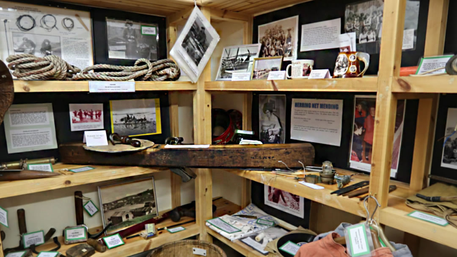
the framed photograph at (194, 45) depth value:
5.6 ft
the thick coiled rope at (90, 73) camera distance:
5.0 ft
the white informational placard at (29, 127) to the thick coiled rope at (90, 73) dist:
1.4 ft
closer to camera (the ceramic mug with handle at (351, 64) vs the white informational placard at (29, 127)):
The ceramic mug with handle
